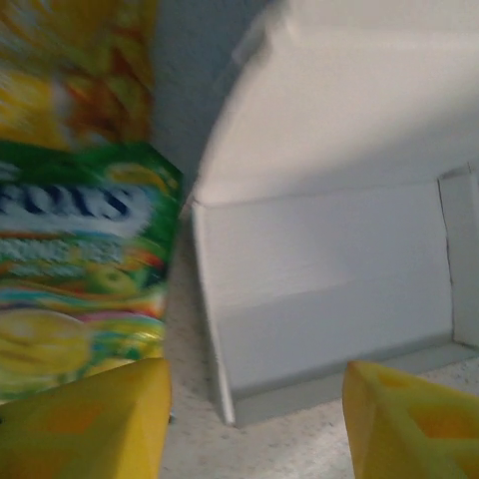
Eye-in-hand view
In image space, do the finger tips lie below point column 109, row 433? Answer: No
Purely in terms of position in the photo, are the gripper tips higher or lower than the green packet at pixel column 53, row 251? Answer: Lower
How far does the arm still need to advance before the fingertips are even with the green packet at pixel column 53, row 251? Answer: About 10.7 centimeters
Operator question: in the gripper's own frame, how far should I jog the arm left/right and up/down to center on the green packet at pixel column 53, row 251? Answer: Left: 10.6 centimeters / down: 2.5 centimeters
